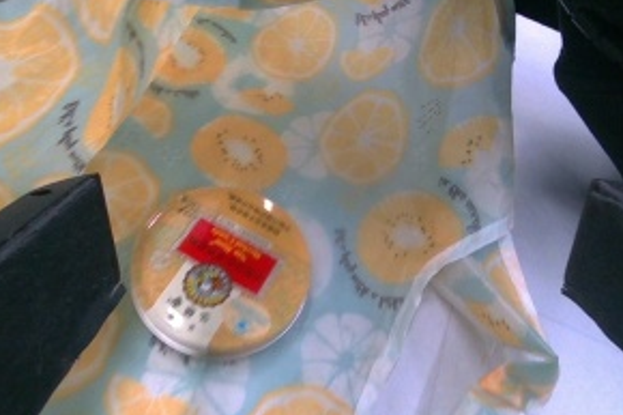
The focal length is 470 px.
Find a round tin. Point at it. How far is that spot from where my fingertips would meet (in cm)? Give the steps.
Where the fingertips would meet: at (329, 216), depth ≈ 10.8 cm
Round tin: at (222, 276), depth ≈ 18.0 cm
Forward = object depth - fingertip depth = 18.0 - 10.8 = 7.2 cm
Right of the fingertips ≈ -3.8 cm
Down from the fingertips ≈ 2.0 cm
Distance = sqrt(forward^2 + right^2 + down^2) = sqrt(7.2^2 + (-3.8)^2 + 2.0^2) = 8.4 cm
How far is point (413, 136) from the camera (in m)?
0.222
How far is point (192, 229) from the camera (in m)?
0.187
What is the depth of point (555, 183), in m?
0.288
